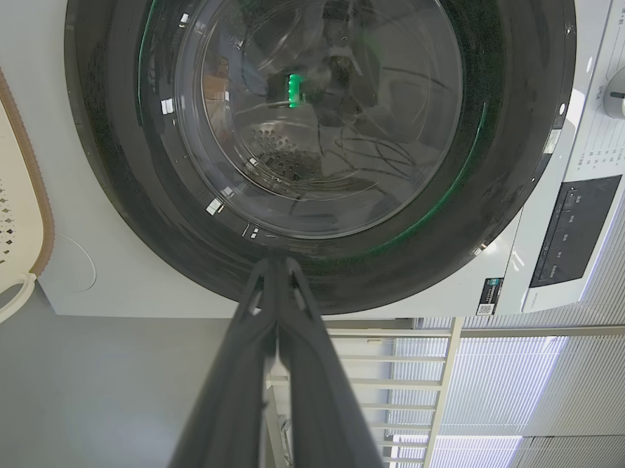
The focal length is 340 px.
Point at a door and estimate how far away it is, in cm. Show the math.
Pixel: (525, 175)
Edges: (80, 138), (555, 138)
Apparent size = 555 - 80 = 475 px
True size ≈ 44.0 cm
Depth = focal length * true size / apparent size = 340 * 44.0 / 475 = 31.5 cm
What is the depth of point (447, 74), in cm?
31.3
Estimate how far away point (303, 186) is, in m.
0.39
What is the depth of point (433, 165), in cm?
34.2
